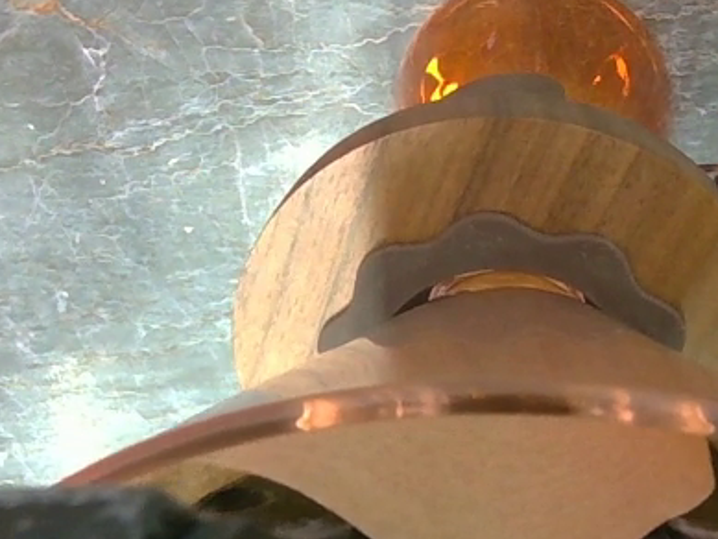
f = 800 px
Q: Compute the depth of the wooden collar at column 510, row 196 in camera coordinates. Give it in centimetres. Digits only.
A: 12.6
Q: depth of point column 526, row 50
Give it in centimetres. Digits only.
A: 23.8
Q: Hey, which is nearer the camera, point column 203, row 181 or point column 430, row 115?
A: point column 430, row 115
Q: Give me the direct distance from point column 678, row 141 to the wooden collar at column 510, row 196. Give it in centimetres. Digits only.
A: 15.6
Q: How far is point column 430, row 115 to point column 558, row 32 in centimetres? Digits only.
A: 13.1
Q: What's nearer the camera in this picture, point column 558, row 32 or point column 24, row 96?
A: point column 558, row 32
